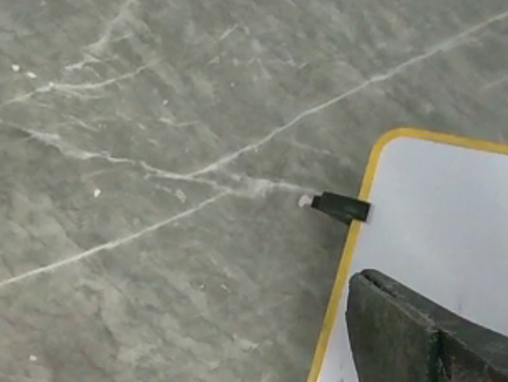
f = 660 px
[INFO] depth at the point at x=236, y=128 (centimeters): 44.1
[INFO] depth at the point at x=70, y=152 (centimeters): 40.1
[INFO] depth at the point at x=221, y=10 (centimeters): 44.6
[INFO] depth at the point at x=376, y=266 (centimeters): 42.1
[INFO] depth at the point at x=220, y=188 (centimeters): 43.2
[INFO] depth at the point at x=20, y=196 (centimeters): 38.8
